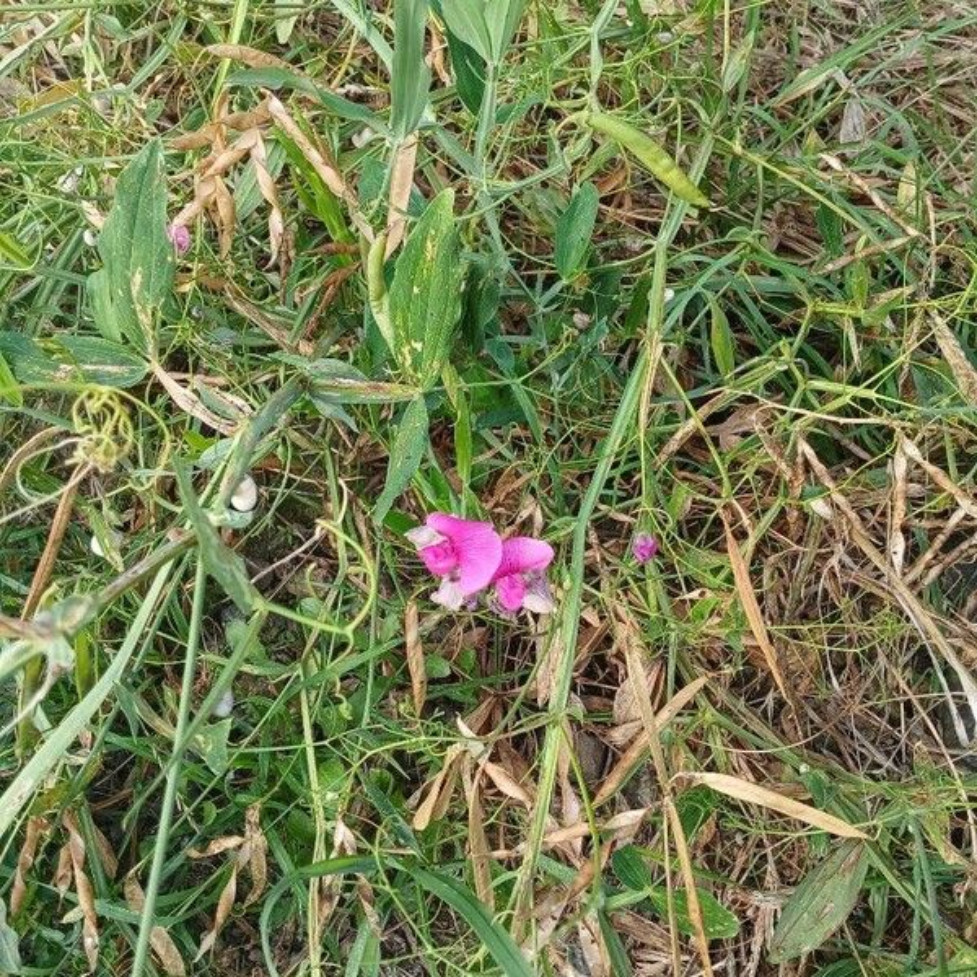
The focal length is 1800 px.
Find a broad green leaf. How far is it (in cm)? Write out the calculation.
Position in the image: (134, 254)
Opposite edges: (126, 337), (148, 144)
Apparent size = sqrt((148 - 126)**2 + (337 - 144)**2) = 194 px
Actual size ~ 5.9 cm
Depth = focal length * actual size / apparent size = 1800 * 5.9 / 194 = 54.7 cm
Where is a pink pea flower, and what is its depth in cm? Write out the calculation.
Position in the image: (458, 556)
Opposite edges: (437, 513), (474, 593)
Apparent size = sqrt((474 - 437)**2 + (593 - 513)**2) = 88 px
Actual size ~ 2.8 cm
Depth = focal length * actual size / apparent size = 1800 * 2.8 / 88 = 57.3 cm
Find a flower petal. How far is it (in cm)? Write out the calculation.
Position in the image: (471, 549)
Opposite edges: (445, 513), (489, 582)
Apparent size = sqrt((489 - 445)**2 + (582 - 513)**2) = 82 px
Actual size ~ 2.6 cm
Depth = focal length * actual size / apparent size = 1800 * 2.6 / 82 = 57.1 cm
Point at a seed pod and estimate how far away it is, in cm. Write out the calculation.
Position in the image: (650, 157)
Opposite edges: (591, 113), (709, 205)
Apparent size = sqrt((709 - 591)**2 + (205 - 113)**2) = 150 px
Actual size ~ 4.5 cm
Depth = focal length * actual size / apparent size = 1800 * 4.5 / 150 = 54.0 cm
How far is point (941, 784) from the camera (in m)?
0.623
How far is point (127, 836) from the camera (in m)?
0.632
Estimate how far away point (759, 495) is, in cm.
63.8
